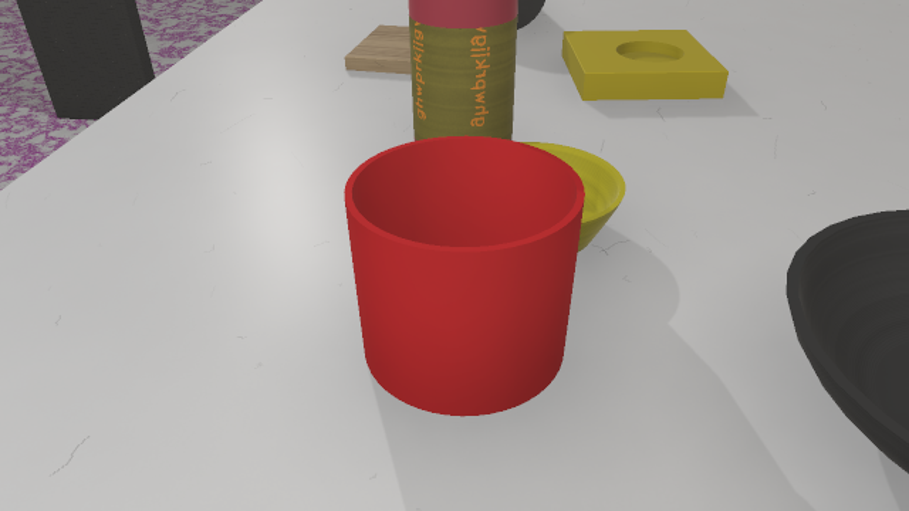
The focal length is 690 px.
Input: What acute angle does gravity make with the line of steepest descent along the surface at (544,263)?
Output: 1 degree
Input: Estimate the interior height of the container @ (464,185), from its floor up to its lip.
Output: 5.0 centimeters
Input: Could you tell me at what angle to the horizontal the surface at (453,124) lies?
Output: 90 degrees
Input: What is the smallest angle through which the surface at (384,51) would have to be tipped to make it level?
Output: 1 degree
